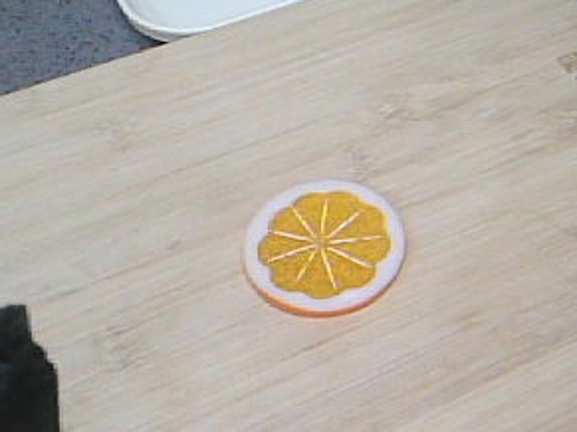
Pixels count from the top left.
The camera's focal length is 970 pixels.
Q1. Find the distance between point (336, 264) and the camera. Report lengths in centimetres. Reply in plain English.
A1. Point (336, 264) lies at roughly 33.9 cm from the camera.

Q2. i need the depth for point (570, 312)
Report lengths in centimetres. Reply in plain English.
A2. From the viewpoint of this photo, point (570, 312) is 32.1 cm away.

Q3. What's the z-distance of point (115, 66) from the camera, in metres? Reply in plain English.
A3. The depth of point (115, 66) is 0.417 m.

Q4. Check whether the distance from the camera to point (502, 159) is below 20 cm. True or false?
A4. False.

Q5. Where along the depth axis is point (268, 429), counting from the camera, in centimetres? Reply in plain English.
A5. The distance from the camera to point (268, 429) is 30.6 cm.

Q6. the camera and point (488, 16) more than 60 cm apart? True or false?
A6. False.

